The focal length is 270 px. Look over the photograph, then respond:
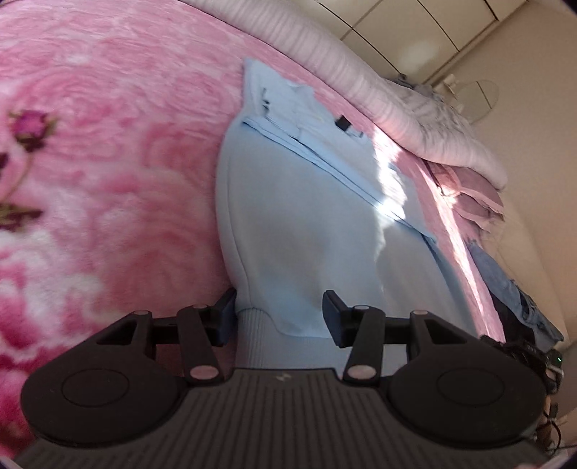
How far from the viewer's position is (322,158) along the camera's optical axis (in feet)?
1.044

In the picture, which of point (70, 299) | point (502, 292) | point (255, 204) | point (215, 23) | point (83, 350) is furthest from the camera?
point (502, 292)

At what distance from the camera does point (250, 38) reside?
0.523 metres

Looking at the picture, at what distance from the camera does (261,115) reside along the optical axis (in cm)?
29.4

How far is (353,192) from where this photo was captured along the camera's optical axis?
339 mm

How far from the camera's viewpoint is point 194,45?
1.125 feet

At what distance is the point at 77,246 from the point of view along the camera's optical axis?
105mm

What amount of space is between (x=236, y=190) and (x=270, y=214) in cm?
3.3

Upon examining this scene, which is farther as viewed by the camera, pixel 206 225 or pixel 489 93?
pixel 489 93

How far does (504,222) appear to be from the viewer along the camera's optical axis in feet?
3.278

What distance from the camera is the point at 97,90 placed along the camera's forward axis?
0.167 m

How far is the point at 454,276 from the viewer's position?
1.332 ft

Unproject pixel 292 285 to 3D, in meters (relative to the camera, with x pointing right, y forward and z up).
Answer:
(0.006, 0.178, -0.036)

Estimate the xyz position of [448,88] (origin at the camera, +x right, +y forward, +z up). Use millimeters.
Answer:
(1331, 1653, 1151)

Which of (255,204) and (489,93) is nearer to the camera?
(255,204)

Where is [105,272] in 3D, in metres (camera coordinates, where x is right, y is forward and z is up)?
(-0.087, 0.110, -0.020)

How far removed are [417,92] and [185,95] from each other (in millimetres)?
1274

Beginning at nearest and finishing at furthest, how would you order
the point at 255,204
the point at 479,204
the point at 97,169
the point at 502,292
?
the point at 97,169 < the point at 255,204 < the point at 502,292 < the point at 479,204

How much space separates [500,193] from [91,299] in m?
1.547

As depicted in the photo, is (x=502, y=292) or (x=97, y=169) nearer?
(x=97, y=169)

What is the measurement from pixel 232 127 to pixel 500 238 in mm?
1327

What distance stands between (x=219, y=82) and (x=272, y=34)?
38.3 centimetres

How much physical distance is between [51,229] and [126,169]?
67 millimetres
